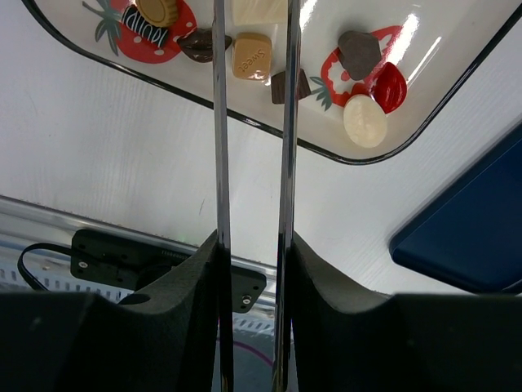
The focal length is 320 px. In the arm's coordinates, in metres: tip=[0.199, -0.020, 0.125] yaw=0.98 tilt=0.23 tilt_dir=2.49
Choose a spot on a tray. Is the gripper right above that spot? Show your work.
Tray: at (437, 41)
Going straight down, the gripper lands at: (253, 129)
Error right in the image ≈ 0.117 m
Error up in the image ≈ 0.063 m
Image right, in the arm's axes = (cos(yaw), sin(yaw)) = (cos(0.98), sin(0.98)) = (0.557, 0.830)
Image up, in the arm's axes = (-sin(yaw), cos(yaw)) = (-0.830, 0.557)
Move = error right × image right + error up × image up = 0.117 × (0.557, 0.830) + 0.063 × (-0.830, 0.557) = (0.013, 0.132) m
New position = tip + move = (0.199, -0.020) + (0.013, 0.132) = (0.212, 0.112) m
Length of the move = √(0.013² + 0.132²) = 0.133 m
Lined up (within 0.02 m)? 0.133 ≥ 0.02, so no
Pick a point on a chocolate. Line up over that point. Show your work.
Chocolate: at (196, 45)
Going straight down, the gripper lands at: (253, 129)
Error right in the image ≈ -0.033 m
Error up in the image ≈ 0.062 m
Image right, in the arm's axes = (cos(yaw), sin(yaw)) = (cos(0.98), sin(0.98)) = (0.557, 0.830)
Image up, in the arm's axes = (-sin(yaw), cos(yaw)) = (-0.830, 0.557)
Move = error right × image right + error up × image up = -0.033 × (0.557, 0.830) + 0.062 × (-0.830, 0.557) = (-0.070, 0.007) m
New position = tip + move = (0.199, -0.020) + (-0.070, 0.007) = (0.129, -0.013) m
Length of the move = √((-0.070)² + 0.007²) = 0.070 m
Lined up to begin with (within 0.02 m)? 0.070 ≥ 0.02, so no
